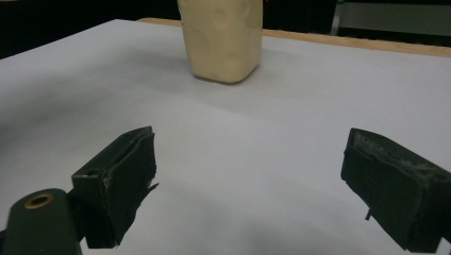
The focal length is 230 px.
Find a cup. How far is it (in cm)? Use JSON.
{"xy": [222, 40], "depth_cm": 25.6}
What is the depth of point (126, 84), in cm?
32.3
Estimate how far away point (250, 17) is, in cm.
25.9
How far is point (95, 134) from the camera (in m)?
0.243
